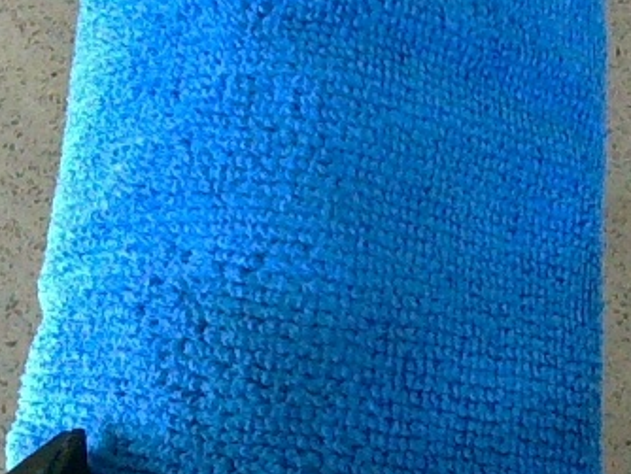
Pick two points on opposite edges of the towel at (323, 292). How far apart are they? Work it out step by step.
Actual size ~ 8.4 cm
Edge pixels: (40, 292), (601, 292)
Apparent size = 601 - 40 = 561 px
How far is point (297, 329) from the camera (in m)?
0.10
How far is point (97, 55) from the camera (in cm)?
11.8
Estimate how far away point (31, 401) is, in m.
0.10
